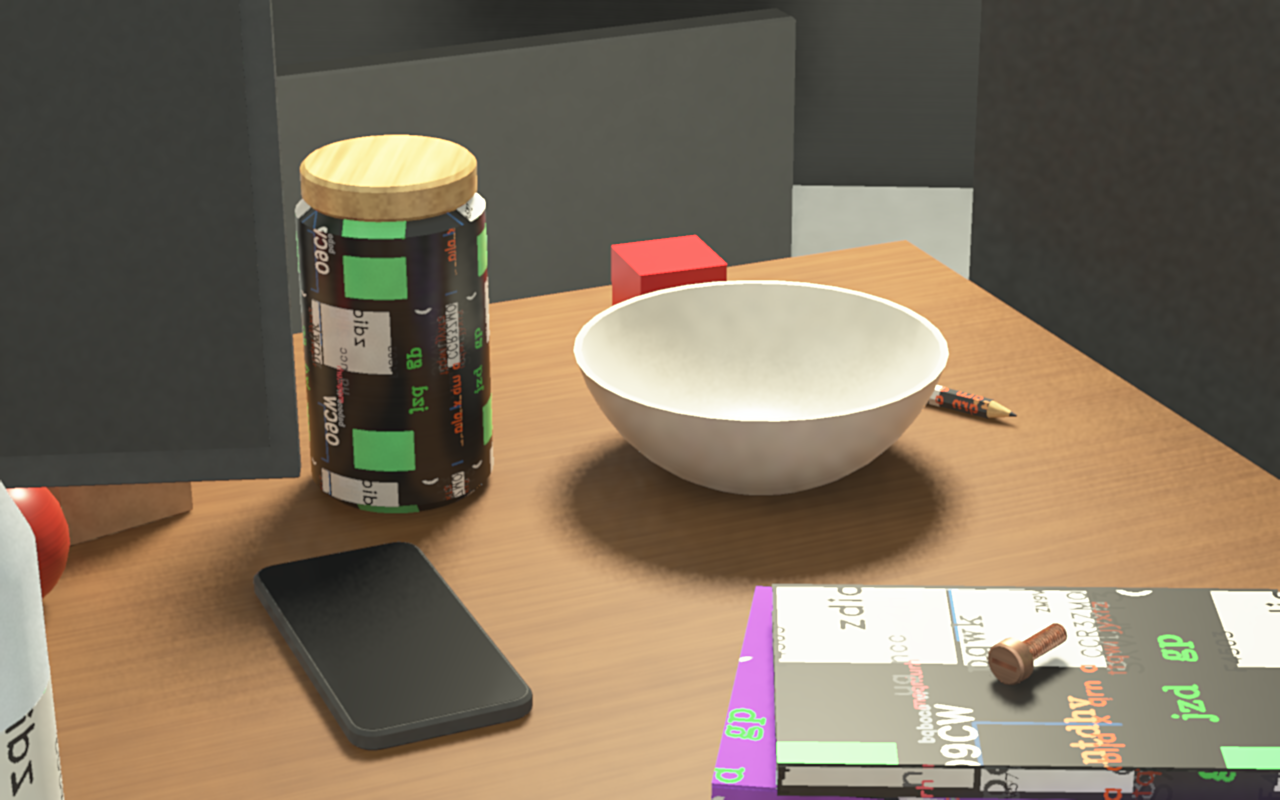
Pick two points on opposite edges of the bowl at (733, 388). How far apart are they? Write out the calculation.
Real span ~ 14.4 cm
Edges: (588, 388), (935, 388)
Apparent span = 935 - 588 = 347 px
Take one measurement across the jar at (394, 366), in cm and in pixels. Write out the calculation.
Real span ~ 15.6 cm
Edges: (387, 136), (400, 512)
Apparent span = sqrt((400 - 387)**2 + (512 - 136)**2) = 376 px
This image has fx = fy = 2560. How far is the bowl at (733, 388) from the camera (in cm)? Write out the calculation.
Depth = focal length * real span / apparent span = 2560 * 14.4 / 347 = 106.2 cm
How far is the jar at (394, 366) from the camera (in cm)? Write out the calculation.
Depth = focal length * real span / apparent span = 2560 * 15.6 / 376 = 106.2 cm
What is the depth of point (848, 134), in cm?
385.3
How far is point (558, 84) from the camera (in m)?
3.271
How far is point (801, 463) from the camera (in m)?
1.043
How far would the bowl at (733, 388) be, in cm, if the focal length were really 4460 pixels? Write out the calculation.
Depth = focal length * real span / apparent span = 4460 * 14.4 / 347 = 185.1 cm
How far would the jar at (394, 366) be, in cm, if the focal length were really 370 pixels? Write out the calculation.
Depth = focal length * real span / apparent span = 370 * 15.6 / 376 = 15.4 cm
